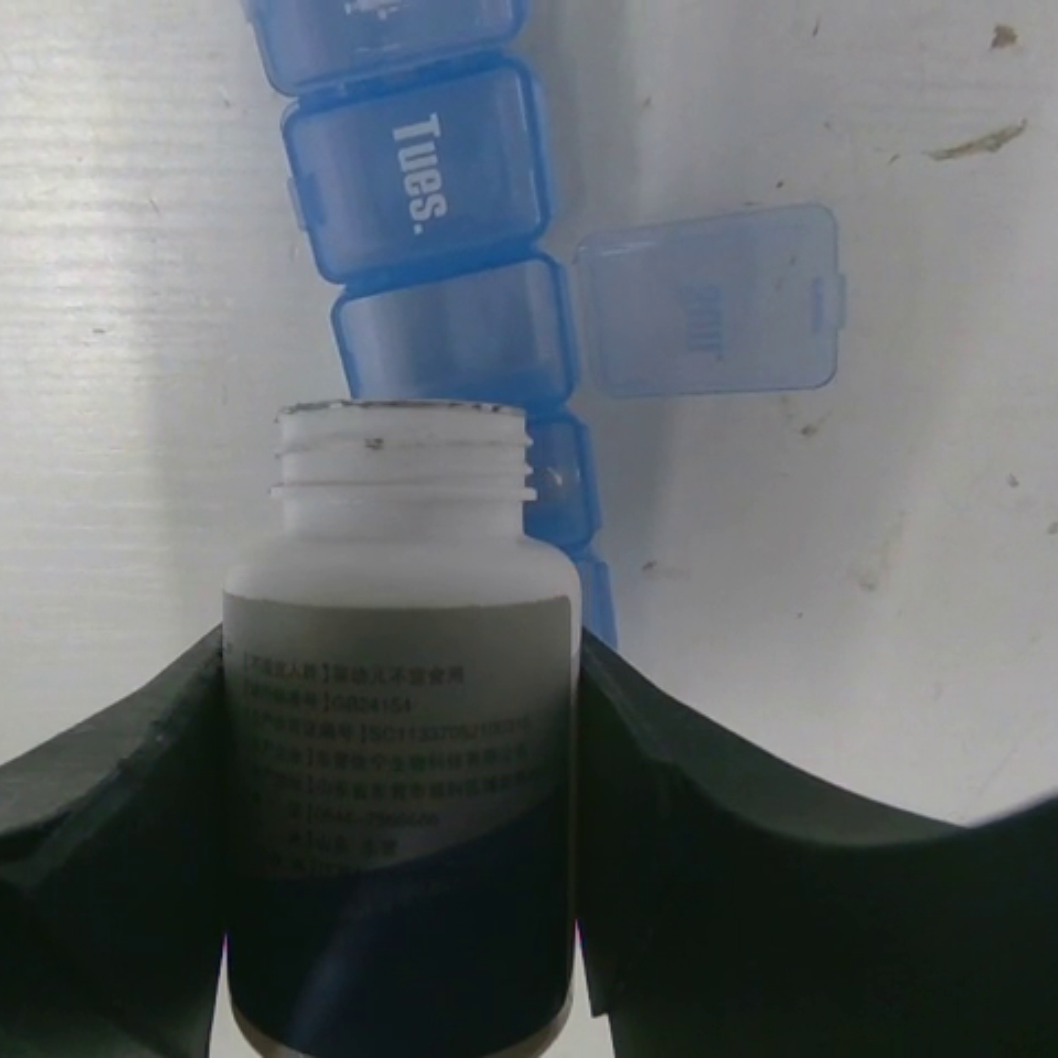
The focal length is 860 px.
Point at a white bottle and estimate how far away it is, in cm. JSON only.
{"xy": [402, 633], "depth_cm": 9.9}
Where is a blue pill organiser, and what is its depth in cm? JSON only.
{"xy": [417, 126], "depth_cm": 12.8}
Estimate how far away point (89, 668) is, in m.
0.200
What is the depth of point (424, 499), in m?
0.106
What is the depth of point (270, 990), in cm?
10.7
